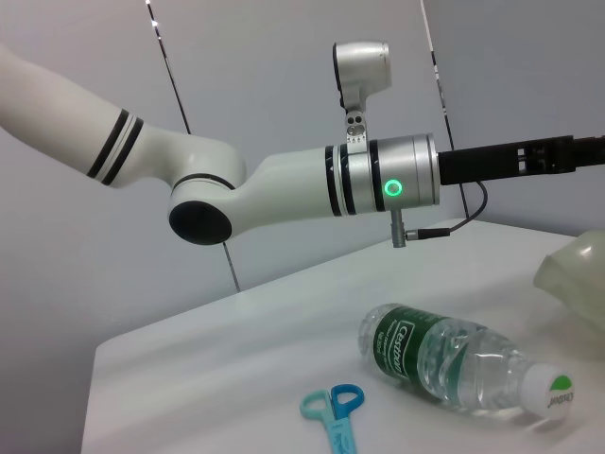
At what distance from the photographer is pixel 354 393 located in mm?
483

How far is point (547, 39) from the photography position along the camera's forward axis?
68.0 cm

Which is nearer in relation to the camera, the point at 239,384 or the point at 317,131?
the point at 239,384

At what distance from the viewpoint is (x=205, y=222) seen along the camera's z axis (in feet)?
1.432

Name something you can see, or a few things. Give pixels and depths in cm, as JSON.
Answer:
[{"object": "scissors", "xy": [333, 416], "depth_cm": 44.8}]

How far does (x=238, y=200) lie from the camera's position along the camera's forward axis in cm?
43.2

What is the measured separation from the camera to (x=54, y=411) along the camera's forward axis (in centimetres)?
85.1

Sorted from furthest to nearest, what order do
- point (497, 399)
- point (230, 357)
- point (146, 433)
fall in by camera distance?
point (230, 357), point (146, 433), point (497, 399)

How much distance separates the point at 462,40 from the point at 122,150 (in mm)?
571

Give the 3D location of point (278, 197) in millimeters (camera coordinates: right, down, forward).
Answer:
(-23, -23, 424)

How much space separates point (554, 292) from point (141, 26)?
2.105 ft

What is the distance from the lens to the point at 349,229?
3.067 feet

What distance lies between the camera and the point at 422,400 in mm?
446

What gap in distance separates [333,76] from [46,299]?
534 mm

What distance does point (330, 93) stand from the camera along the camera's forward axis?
0.888 m

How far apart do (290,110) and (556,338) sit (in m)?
0.531

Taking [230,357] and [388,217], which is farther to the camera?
[388,217]

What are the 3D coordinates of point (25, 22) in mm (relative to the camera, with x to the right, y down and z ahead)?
(-376, -273, 765)
